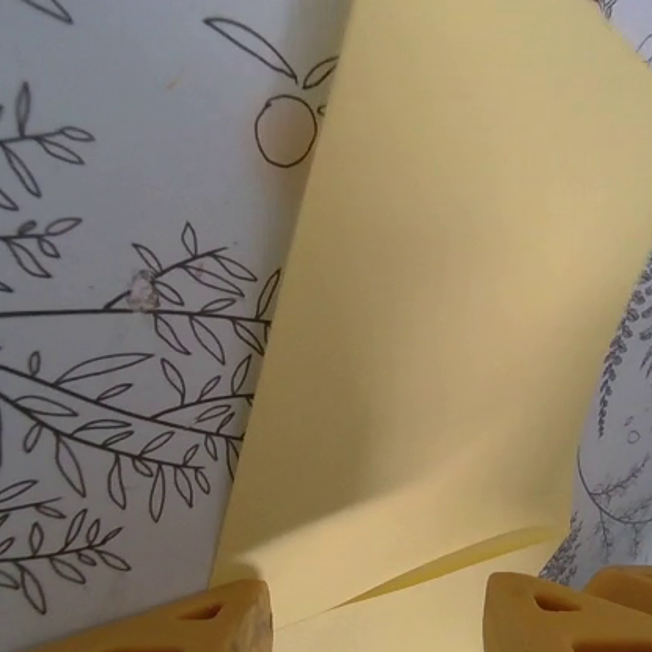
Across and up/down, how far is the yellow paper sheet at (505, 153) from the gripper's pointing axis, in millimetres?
20 mm right; 62 mm up
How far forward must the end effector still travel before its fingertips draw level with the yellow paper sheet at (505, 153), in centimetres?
3.2 cm
